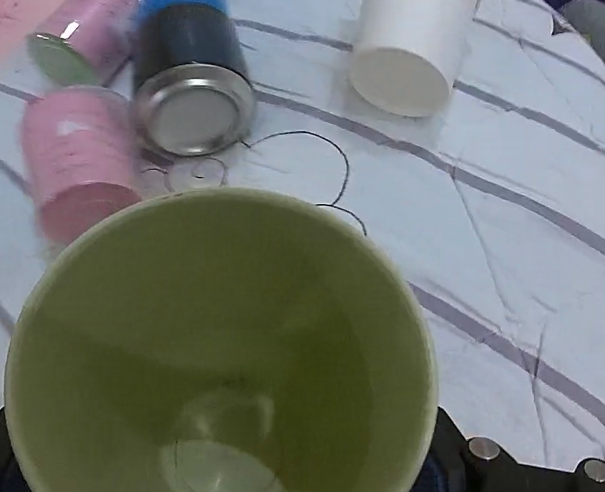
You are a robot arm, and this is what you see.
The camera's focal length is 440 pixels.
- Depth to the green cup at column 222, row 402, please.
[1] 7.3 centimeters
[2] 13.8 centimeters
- 2
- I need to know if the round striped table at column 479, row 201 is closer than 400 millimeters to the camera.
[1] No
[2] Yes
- 2
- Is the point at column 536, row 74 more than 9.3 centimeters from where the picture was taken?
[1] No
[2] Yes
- 2
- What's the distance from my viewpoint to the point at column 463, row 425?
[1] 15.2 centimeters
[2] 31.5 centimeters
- 1
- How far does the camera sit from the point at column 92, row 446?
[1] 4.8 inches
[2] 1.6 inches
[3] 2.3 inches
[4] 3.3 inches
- 4
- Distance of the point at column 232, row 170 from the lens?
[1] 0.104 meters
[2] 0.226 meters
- 2
